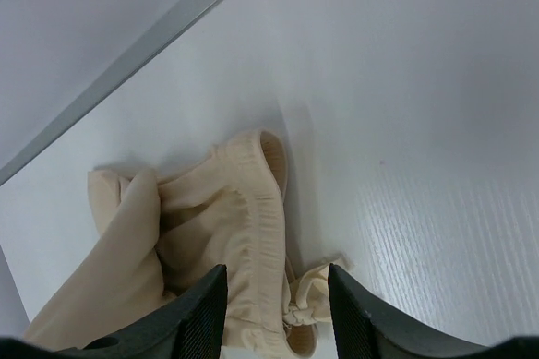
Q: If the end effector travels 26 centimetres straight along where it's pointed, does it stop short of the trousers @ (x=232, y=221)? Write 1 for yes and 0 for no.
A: 0
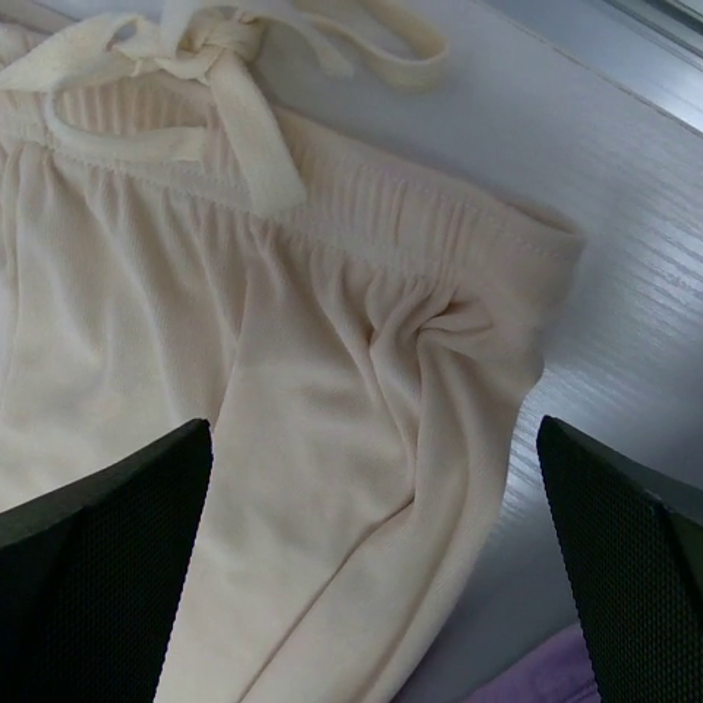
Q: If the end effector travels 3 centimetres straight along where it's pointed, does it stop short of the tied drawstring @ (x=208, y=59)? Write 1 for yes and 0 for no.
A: 1
